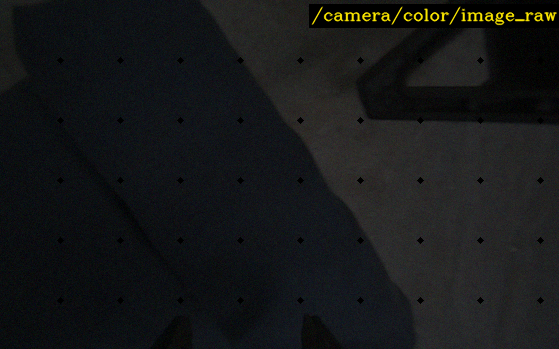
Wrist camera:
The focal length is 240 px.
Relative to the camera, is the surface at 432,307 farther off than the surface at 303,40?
Yes.
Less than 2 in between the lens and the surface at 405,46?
No.
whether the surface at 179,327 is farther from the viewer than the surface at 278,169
No.
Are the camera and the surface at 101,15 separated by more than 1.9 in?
Yes.
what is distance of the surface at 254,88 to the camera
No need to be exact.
Around 6 in.
